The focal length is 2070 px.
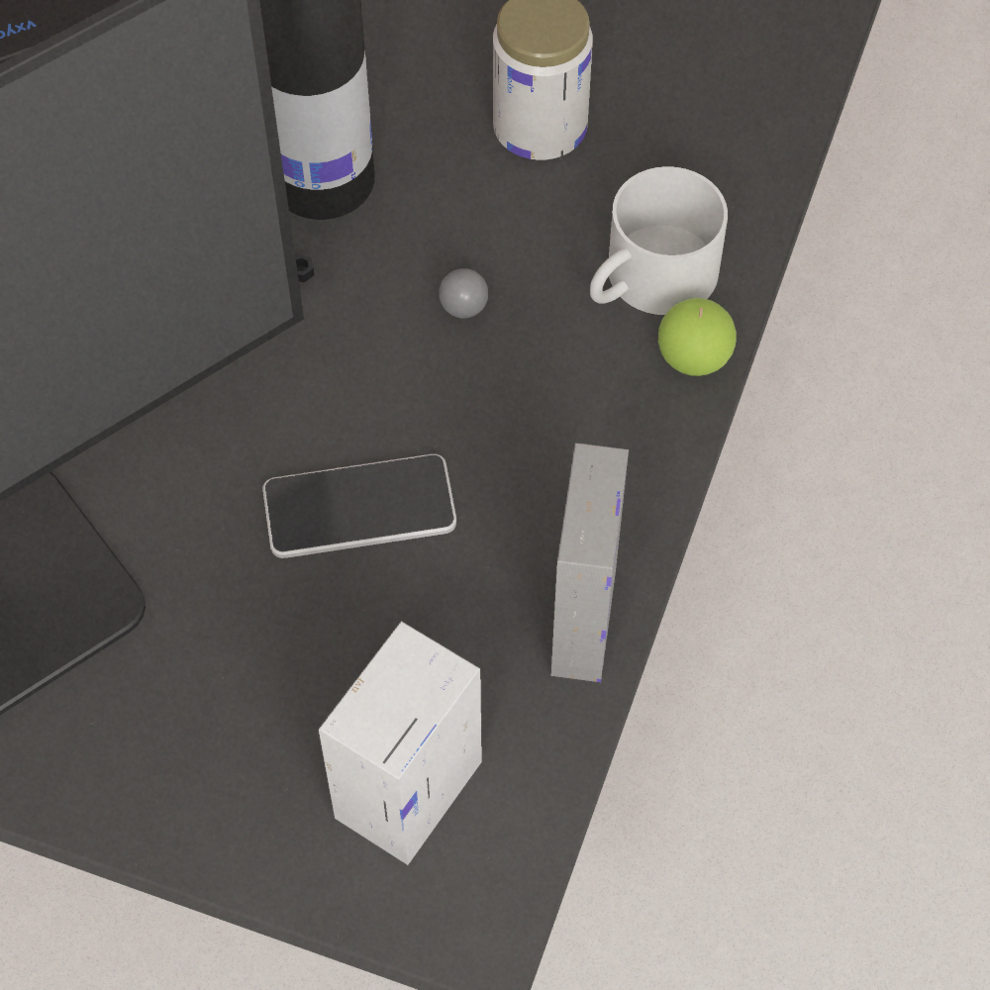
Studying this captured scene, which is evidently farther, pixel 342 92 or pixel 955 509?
pixel 955 509

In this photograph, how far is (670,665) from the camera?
93.57 inches

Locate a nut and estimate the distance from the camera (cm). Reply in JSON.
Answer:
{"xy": [307, 263], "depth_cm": 169.9}

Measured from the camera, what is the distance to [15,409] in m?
1.39

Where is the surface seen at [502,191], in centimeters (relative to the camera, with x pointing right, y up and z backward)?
(0.6, 25.6, -174.4)

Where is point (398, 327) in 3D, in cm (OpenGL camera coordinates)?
(-7.8, 13.6, -167.5)

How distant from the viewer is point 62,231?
1282mm

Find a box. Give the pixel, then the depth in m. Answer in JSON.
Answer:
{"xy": [403, 742], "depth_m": 1.322}

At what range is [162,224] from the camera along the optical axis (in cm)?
134.1

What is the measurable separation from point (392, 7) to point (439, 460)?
1.573 ft

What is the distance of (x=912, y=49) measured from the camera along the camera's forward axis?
284.3cm

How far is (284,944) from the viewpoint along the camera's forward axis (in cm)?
221.2

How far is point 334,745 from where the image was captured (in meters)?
1.33

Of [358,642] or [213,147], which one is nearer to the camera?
[213,147]

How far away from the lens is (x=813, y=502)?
8.152 feet

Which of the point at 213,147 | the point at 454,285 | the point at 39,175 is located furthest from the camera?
the point at 454,285

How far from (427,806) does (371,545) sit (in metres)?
0.24

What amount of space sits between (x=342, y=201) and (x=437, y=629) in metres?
0.39

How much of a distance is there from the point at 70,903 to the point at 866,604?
0.96m
